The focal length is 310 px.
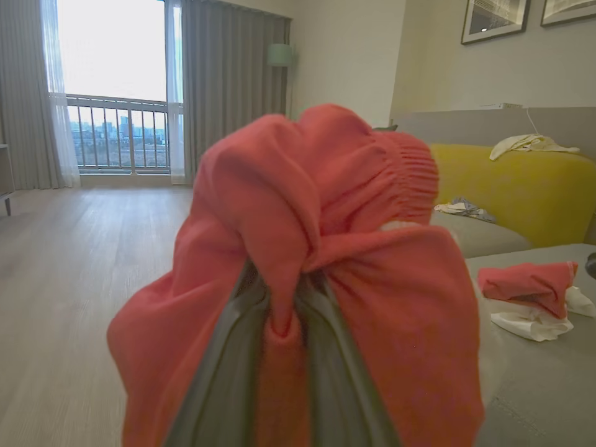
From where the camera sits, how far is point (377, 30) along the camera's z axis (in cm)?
231.1

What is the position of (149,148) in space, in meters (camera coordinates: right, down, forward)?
(-1.645, -0.837, 3.295)

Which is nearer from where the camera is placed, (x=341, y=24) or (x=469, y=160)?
(x=469, y=160)

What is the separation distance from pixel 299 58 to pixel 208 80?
107.4cm

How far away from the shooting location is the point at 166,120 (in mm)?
3275

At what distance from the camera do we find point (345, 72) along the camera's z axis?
2743 millimetres

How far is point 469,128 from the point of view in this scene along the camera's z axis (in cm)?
173.1

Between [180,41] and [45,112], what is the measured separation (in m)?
1.474

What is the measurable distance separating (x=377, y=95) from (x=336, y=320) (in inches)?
103.87

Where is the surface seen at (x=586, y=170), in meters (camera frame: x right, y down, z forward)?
(1.148, -0.210, 1.185)

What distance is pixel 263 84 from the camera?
3617mm

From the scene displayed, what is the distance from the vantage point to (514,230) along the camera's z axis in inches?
50.80

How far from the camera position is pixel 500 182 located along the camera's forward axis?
4.409ft

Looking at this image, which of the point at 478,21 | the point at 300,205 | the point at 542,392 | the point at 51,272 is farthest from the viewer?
the point at 478,21

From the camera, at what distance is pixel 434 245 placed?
100 mm

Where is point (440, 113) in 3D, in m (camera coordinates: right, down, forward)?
(0.887, -0.690, 1.890)

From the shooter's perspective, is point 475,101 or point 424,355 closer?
point 424,355

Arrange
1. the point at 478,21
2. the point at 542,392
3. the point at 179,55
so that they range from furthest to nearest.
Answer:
the point at 179,55 > the point at 478,21 > the point at 542,392

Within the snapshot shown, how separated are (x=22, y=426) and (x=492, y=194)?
1.759m

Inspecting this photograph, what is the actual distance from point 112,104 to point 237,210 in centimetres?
368.4

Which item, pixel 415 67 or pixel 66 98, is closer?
pixel 415 67

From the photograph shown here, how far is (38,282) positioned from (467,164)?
2.011 meters

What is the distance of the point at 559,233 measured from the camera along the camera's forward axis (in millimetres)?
1229
